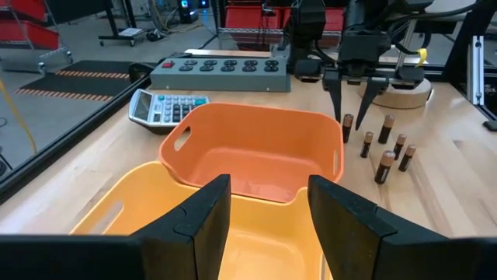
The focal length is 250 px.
> Which way must you shift to be aligned with the yellow tray at pixel x=116, y=214: left or right?
Left
> In gripper-forward terms, how far away is the yellow tray at pixel x=116, y=214 from the tips? Roughly is fine.
12 cm
